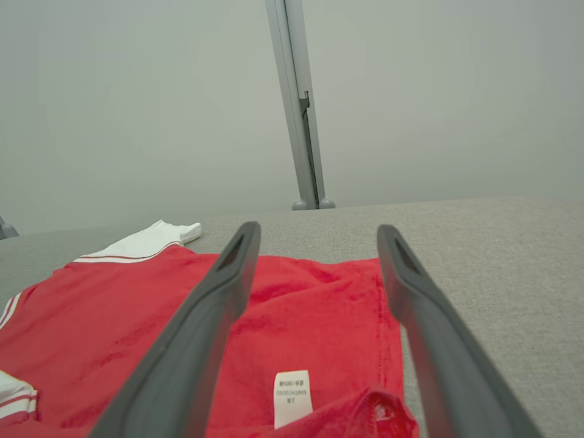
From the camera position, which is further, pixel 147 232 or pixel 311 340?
pixel 147 232

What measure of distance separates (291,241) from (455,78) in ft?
1.59

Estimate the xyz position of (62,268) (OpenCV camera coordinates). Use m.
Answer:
(-0.289, 0.062, 0.394)

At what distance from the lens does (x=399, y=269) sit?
0.270 ft

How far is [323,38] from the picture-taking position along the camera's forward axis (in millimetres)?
571

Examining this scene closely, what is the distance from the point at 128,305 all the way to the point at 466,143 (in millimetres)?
671

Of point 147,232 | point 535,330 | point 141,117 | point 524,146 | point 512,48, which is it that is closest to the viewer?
point 535,330

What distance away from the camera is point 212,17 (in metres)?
0.59

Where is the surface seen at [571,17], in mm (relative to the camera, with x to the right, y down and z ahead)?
(506, -369, 462)

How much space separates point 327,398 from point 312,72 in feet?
1.95

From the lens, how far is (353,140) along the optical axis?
660 mm

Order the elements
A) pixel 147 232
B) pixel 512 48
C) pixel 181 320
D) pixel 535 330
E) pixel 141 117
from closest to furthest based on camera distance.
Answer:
pixel 181 320
pixel 535 330
pixel 147 232
pixel 512 48
pixel 141 117

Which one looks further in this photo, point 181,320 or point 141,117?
point 141,117

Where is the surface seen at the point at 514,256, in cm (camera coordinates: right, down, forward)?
(22.7, 3.8, 27.9)

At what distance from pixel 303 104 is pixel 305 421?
2.023ft

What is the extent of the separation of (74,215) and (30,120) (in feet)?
0.93

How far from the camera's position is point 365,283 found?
25.6 cm

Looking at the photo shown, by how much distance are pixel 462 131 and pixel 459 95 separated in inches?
2.97

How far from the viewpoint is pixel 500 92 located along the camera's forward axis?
54.8 centimetres

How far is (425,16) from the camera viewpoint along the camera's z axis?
516 millimetres

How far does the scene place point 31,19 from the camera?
0.66m

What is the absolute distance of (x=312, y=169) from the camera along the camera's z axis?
729 millimetres

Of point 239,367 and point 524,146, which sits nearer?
point 239,367
